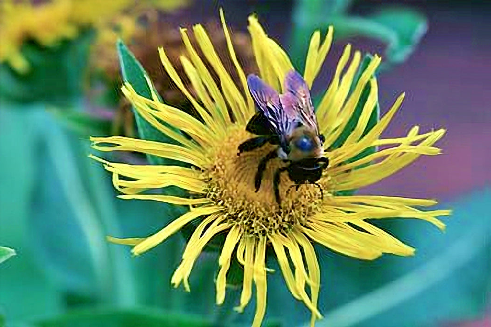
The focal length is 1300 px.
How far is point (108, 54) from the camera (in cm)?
31.9
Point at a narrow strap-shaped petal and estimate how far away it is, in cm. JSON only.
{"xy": [148, 149], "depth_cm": 24.0}
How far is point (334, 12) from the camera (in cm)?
32.7
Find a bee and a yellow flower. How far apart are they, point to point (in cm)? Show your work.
Bee: pixel (285, 131), depth ~ 24.1 cm
Yellow flower: pixel (236, 173), depth ~ 25.1 cm
Gap across the image ~ 1.2 cm
Depth gap = 25.1 - 24.1 = 1.0 cm
Total distance = sqrt(gap across the image**2 + depth gap**2) = sqrt(1.2**2 + 1.0**2) = 1.6 cm
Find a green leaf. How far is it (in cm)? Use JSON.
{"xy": [356, 119], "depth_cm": 25.5}
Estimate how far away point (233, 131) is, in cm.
25.7
